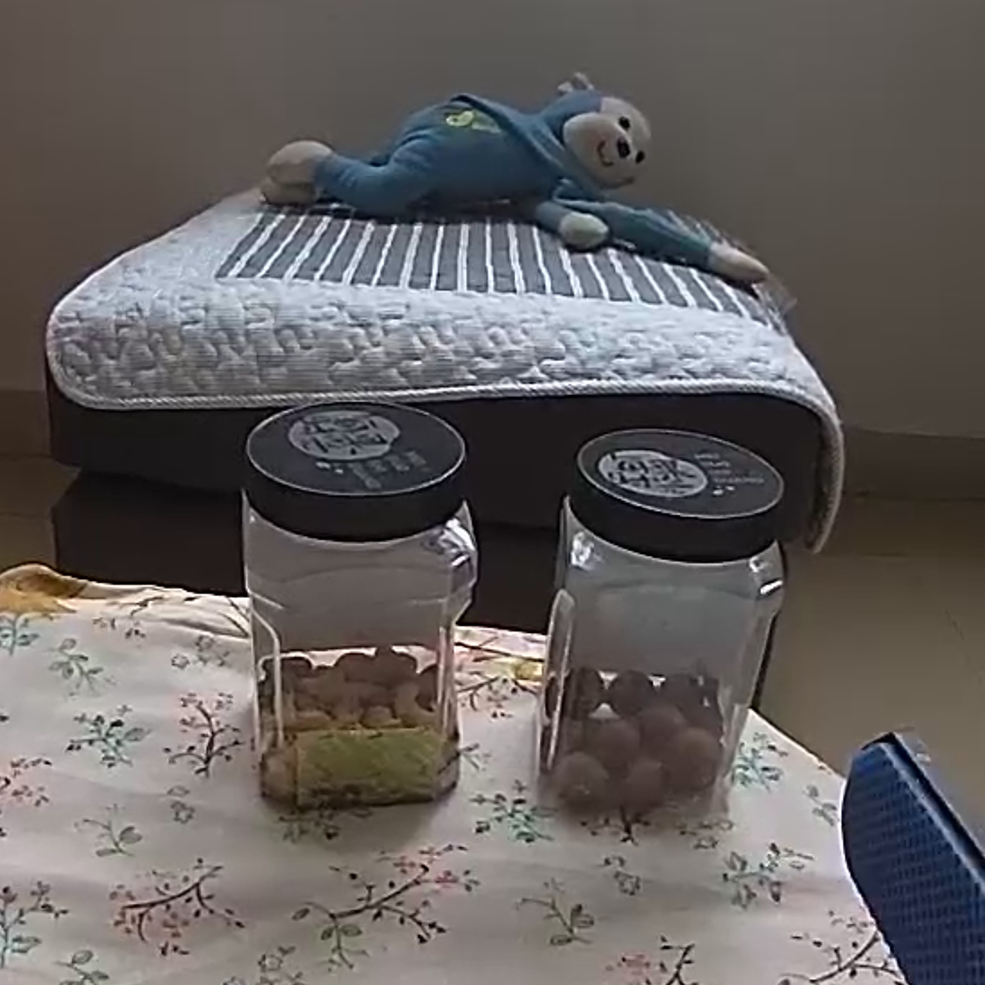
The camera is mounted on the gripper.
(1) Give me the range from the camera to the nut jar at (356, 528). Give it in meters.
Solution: 0.430 m
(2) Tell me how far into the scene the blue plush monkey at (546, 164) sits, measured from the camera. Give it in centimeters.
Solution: 101.9 cm
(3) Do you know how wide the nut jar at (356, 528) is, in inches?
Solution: 3.5 in
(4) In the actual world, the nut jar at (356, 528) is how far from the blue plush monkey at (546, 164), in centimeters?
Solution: 67.9 cm
